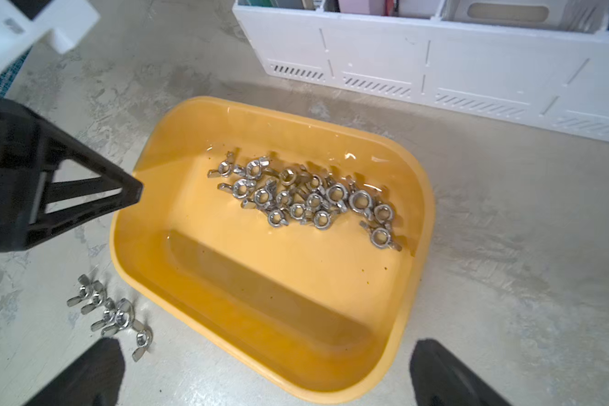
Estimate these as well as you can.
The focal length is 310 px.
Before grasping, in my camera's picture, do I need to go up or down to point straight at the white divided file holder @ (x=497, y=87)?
up
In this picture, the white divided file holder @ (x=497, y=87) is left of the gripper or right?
right
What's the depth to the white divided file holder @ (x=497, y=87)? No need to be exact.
22 cm
